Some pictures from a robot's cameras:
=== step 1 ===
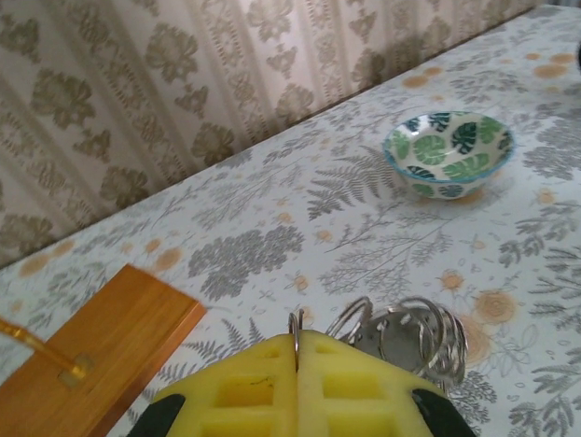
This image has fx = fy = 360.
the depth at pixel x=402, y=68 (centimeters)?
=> The depth is 62.5 cm.
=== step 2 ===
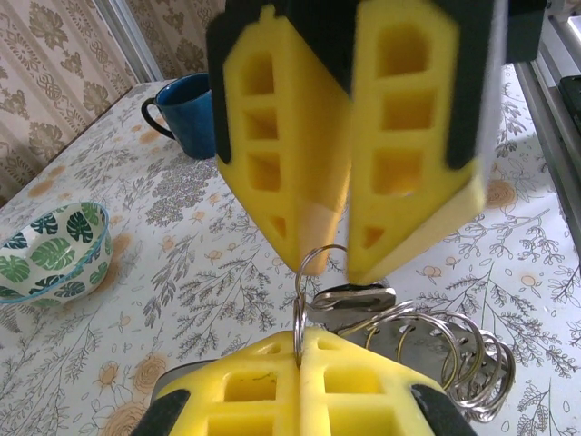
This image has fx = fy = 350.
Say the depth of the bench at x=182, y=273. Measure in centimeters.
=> Depth: 34.5 cm.
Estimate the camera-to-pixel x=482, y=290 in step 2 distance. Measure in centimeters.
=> 26.4 cm, roughly.
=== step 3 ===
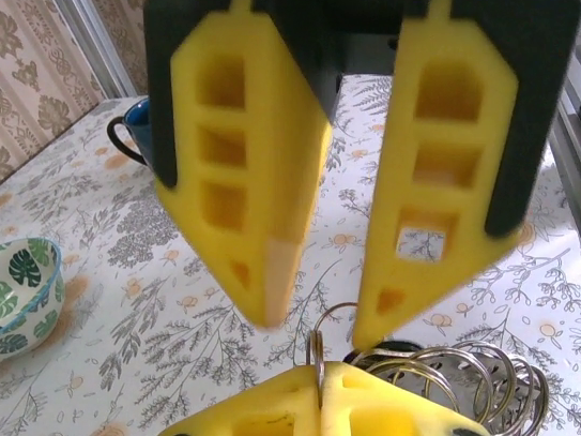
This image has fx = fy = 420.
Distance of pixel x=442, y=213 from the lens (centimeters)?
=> The depth is 7.2 cm.
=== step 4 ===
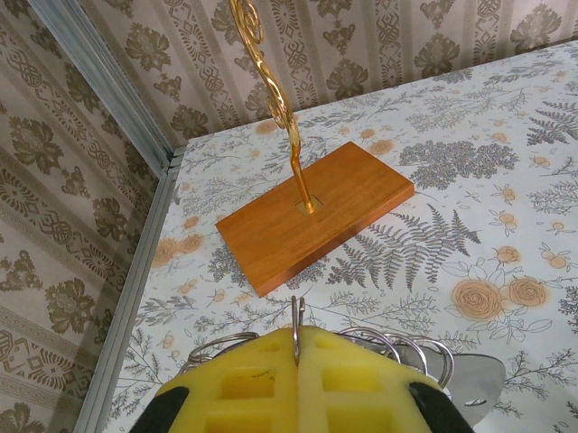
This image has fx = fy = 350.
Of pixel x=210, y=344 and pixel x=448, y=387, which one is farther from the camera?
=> Pixel x=210, y=344 is further.
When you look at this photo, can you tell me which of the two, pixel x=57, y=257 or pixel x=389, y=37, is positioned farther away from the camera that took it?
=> The more distant is pixel x=389, y=37.
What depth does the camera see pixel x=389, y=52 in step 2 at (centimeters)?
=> About 7.3 cm from the camera.
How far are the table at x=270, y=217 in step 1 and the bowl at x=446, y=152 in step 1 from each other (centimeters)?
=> About 21.7 cm.
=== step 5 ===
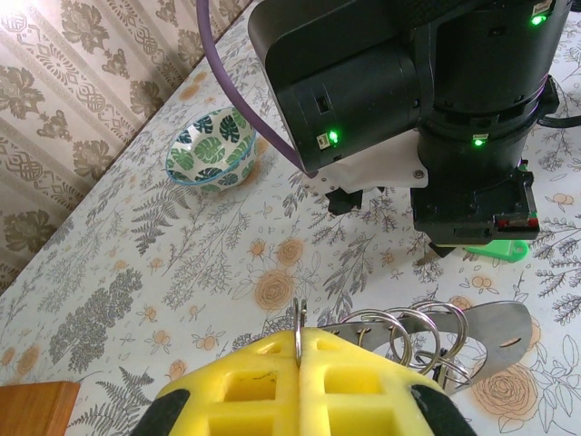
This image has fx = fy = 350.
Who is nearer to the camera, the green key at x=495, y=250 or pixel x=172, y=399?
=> Pretty sure it's pixel x=172, y=399.
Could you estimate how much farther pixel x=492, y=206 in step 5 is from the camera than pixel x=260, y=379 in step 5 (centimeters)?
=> Roughly 12.4 cm farther from the camera.
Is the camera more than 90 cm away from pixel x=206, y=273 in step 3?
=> Nope
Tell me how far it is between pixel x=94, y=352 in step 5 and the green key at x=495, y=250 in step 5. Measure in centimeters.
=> The distance is about 40.3 cm.
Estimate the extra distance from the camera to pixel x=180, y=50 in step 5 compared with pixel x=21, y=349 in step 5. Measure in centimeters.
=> Depth difference is 23.6 cm.
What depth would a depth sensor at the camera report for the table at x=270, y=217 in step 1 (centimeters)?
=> Somewhere near 43.0 cm.
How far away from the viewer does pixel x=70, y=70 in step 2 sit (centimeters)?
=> Depth: 63.7 cm.
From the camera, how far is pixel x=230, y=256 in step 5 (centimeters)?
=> About 38.1 cm.
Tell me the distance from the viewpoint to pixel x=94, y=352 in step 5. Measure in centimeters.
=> 37.6 cm from the camera.
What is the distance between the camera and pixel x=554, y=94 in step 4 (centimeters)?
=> Roughly 45.2 cm from the viewpoint.
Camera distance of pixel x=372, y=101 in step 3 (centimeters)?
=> It's roughly 55.9 cm from the lens.
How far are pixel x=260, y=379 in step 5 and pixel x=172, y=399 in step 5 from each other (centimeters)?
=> Estimated: 1.8 cm.
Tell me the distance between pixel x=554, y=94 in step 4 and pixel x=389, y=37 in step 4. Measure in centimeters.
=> It comes to 23.6 cm.
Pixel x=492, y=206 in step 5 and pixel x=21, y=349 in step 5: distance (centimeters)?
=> Looks like 51.7 cm.
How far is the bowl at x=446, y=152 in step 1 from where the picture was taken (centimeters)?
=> I'd estimate 41.2 cm.
